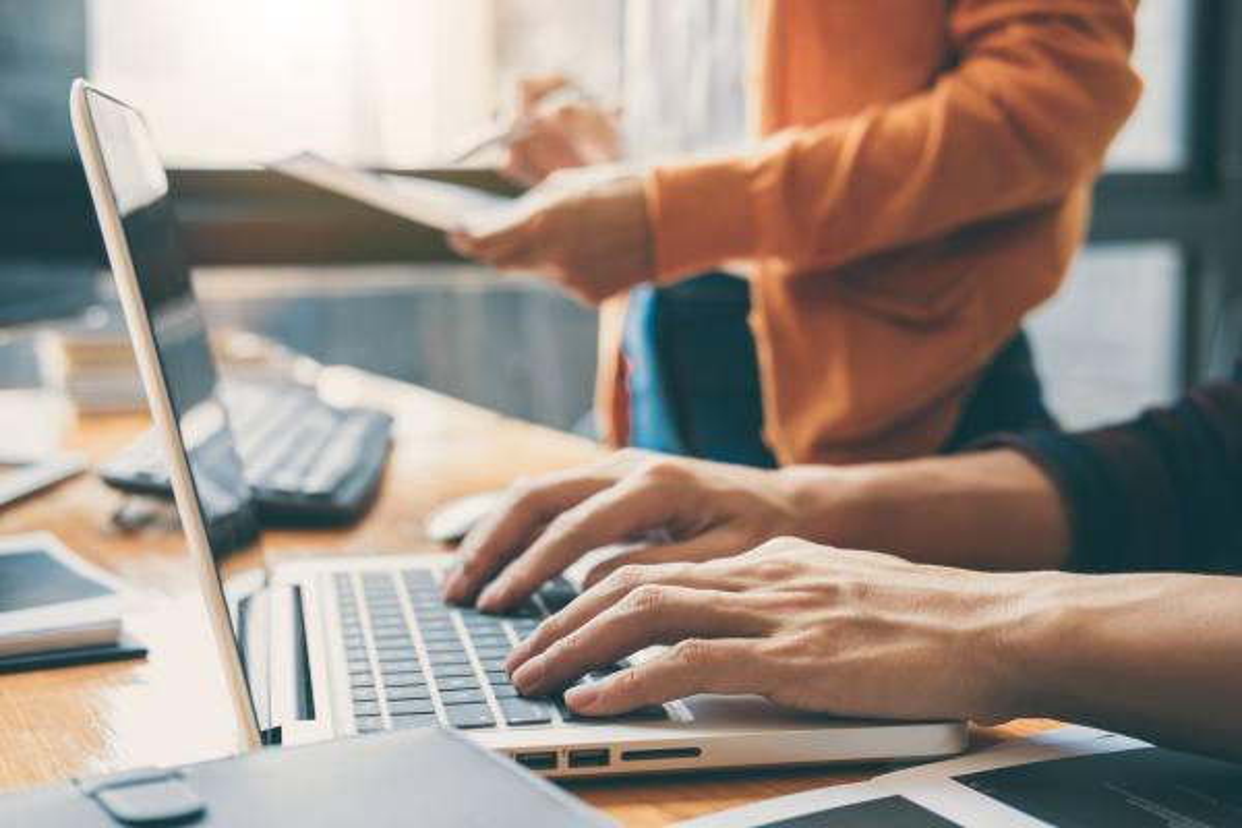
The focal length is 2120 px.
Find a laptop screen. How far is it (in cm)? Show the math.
Location: (179, 330)
Endpoints: (110, 100), (259, 708)
Apparent size = √((259 − 110)² + (708 − 100)²) = 626 px
True size ≈ 20.1 cm
Depth = focal length × true size ÷ apparent size = 2120 × 20.1 ÷ 626 = 68.1 cm
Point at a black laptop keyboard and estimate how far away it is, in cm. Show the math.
Location: (441, 657)
Endpoints: (342, 632), (665, 715)
Apparent size = √((665 − 342)² + (715 − 632)²) = 333 px
True size ≈ 10.5 cm
Depth = focal length × true size ÷ apparent size = 2120 × 10.5 ÷ 333 = 66.8 cm
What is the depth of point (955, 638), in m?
0.621
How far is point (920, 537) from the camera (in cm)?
82.8
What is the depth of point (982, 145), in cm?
100.4
